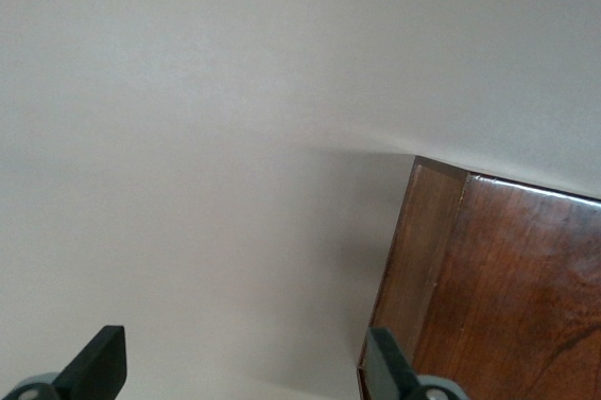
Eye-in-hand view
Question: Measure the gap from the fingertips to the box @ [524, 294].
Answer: approximately 337 mm

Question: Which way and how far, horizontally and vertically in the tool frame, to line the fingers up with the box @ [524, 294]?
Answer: 250 mm to the right; 53 mm down

